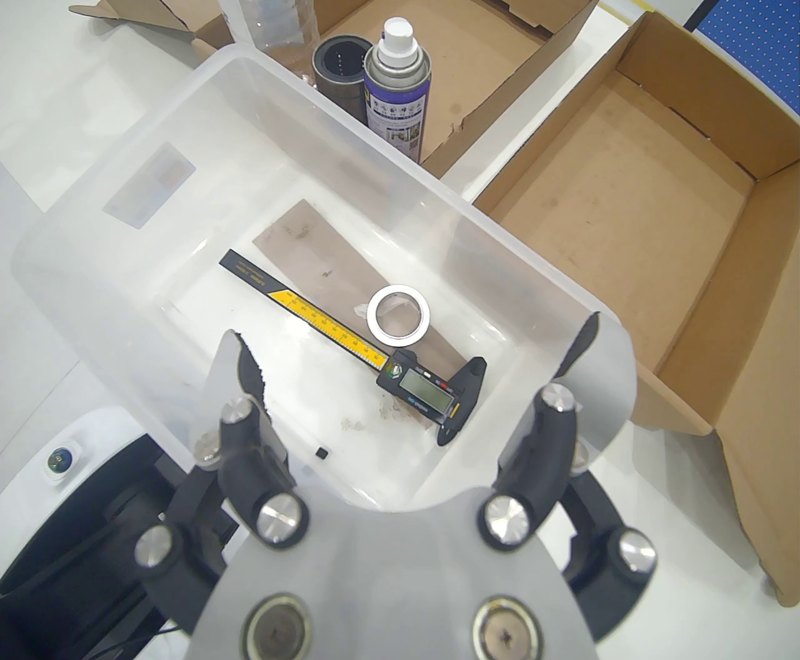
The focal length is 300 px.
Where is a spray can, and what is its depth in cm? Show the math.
Location: (396, 101)
Opposite edges: (362, 84), (429, 92)
Size in pixels = √((429 − 362)² + (92 − 84)²) = 67 px
True size ≈ 4.4 cm
Depth = focal length × true size / size in pixels = 300 × 4.4 / 67 = 19.7 cm
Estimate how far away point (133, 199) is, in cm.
18.4
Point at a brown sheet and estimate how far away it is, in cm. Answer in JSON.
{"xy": [314, 250], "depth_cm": 25.4}
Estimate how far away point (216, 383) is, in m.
0.089
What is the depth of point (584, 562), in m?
0.066
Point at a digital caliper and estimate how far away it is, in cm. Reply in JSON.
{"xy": [351, 338], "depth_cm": 23.4}
